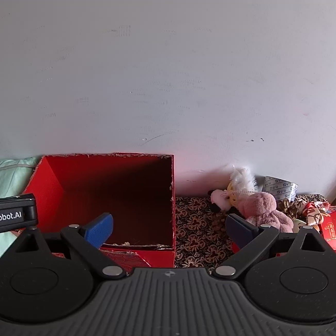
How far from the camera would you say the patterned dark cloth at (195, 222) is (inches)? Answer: about 16.5 inches
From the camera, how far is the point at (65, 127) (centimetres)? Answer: about 33.8 centimetres
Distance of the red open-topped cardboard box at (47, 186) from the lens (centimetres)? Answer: about 39.5 centimetres
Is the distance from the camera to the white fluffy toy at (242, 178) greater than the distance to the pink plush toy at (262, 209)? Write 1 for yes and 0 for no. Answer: 1
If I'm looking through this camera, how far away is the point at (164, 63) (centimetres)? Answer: about 26.0 centimetres
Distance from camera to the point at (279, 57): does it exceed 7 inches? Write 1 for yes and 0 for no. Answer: 1
